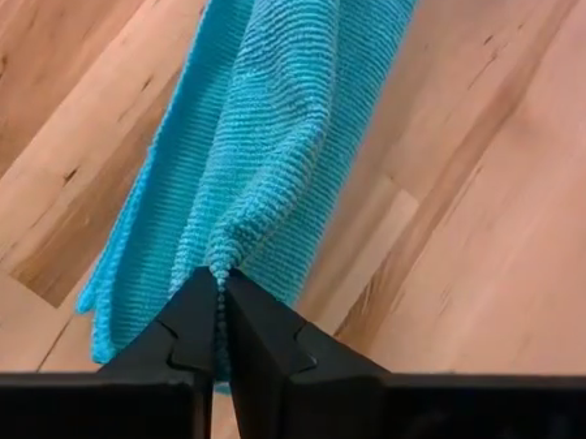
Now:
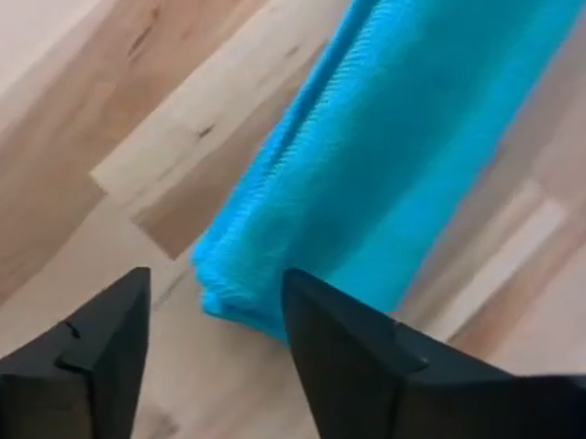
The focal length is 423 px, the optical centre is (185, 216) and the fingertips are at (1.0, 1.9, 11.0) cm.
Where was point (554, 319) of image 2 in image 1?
[421, 298]
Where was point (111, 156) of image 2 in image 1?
out of view
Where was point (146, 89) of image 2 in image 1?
[5, 138]
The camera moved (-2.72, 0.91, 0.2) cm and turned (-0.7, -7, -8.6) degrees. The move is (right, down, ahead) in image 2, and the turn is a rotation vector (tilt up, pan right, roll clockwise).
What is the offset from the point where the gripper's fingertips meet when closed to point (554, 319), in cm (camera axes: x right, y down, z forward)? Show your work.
In image 1: (421, 298)
Lens distortion: small
Without the rotation = (421, 298) rotated by (0.7, 7, 8.6) degrees = (477, 340)
Disparity in x = 477 - 554 = -77 px
Pixels from centre = 477 - 185 = 292 px
Depth = (focal length · move right - pixels from centre · move ahead) / disparity = (423 · (-2.72) - 292 · 0.2) / (-77) = (-1150.56 - 58.4) / (-77) = -1208.96 / (-77) = 15.7 cm
Right of the camera ≈ 13.9 cm
Down from the camera ≈ 3.9 cm
Offset = (right, down, depth) - fingertips = (13.9, 3.9, 15.7) - (1.0, 1.9, 11.0) = (12.9, 2.0, 4.7) cm
Between the fingers? no
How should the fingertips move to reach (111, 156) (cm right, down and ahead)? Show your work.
In image 1: out of view, so can't triangulate
Estimated depth ≈ 15.9 cm
Right of the camera = (x - centre x) · depth / focal length = (111 - 185) · 15.9 / 423 = -2.8 cm
Down from the camera = (y - centre y) · depth / focal length = (156 - 216) · 15.9 / 423 = -2.3 cm
Offset = (right, down, depth) - fingertips = (-2.8, -2.3, 15.9) - (1.0, 1.9, 11.0) = (-3.8, -4.2, 4.9) cm
Between the fingers? no
